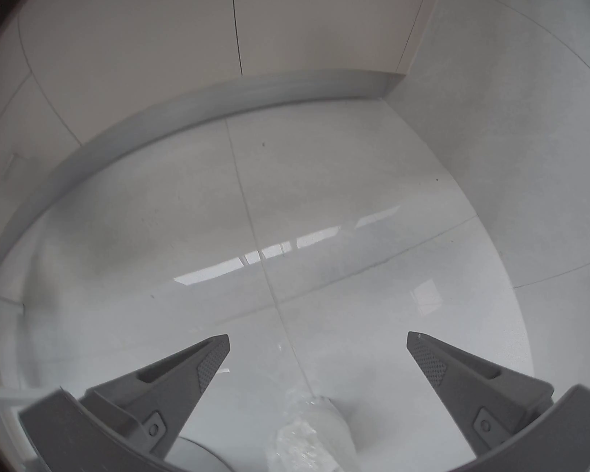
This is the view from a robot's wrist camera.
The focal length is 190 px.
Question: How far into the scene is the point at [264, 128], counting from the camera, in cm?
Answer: It's roughly 39.2 centimetres from the lens.

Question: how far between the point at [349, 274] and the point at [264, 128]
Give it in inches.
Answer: I'd say 14.2 inches.

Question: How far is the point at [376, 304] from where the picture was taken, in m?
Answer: Around 0.247 metres.

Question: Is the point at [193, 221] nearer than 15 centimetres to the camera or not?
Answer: No.

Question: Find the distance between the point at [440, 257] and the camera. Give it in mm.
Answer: Its depth is about 276 millimetres.

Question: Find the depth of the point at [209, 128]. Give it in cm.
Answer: Looks like 39.5 centimetres.

